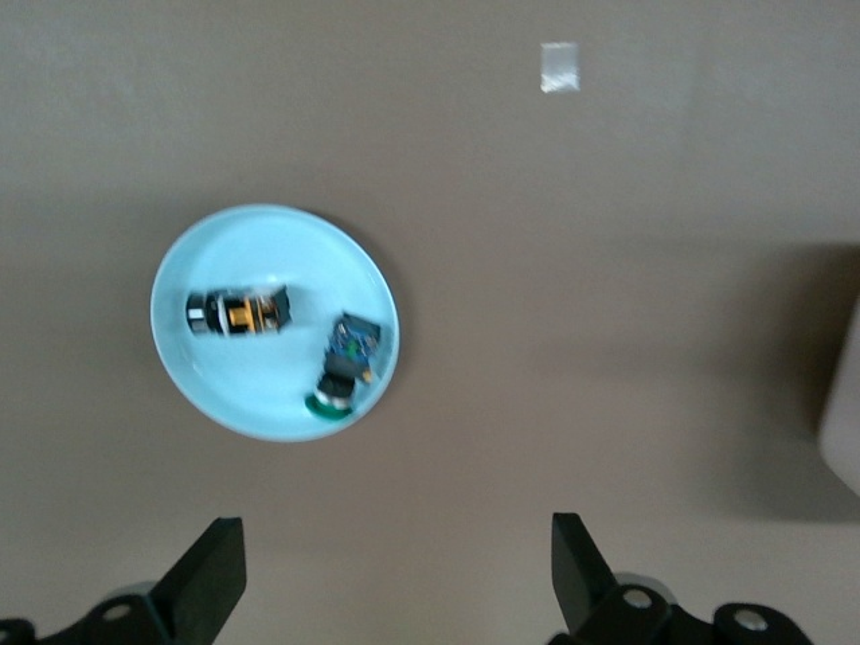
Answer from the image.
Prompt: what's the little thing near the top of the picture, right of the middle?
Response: it's a small shiny, clear-looking rectangular piece, like a bit of tape or plastic.

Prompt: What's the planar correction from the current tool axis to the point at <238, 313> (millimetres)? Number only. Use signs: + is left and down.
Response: 129, -55

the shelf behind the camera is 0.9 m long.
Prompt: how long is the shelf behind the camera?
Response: 0.9 m

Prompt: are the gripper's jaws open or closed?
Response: the jaws are wide open.

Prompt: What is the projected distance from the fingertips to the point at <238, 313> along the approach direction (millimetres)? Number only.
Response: 210

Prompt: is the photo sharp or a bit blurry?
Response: a bit blurry

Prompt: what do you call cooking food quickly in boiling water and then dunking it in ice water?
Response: blanching

